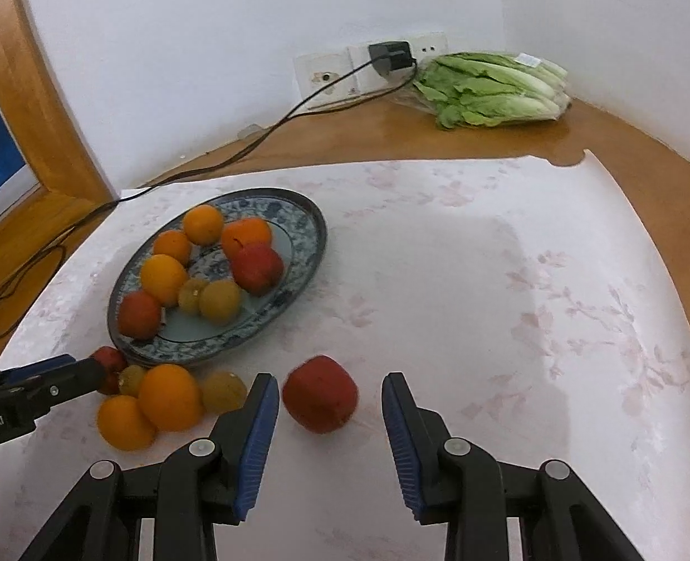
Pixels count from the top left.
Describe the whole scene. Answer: A table with a pale, flower-patterned covering holds a patterned plate of round orange, red and brownish-green items, with more of them on the table nearby. Dark gripper fingers reach in from the bottom, on either side of a red round item. Behind, a leafy green vegetable lies on a wooden surface near wall sockets with a black plug and cable.
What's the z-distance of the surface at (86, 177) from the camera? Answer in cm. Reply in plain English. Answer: The camera is 38.8 cm from the surface at (86, 177).
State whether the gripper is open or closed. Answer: It's open.
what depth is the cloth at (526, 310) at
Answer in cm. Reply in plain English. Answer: I'd estimate 16.9 cm.
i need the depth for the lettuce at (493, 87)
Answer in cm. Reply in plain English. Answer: Roughly 33.4 cm from the viewpoint.
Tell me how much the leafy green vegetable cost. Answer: Can't tell from the photo.
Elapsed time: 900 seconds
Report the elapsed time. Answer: 900 seconds
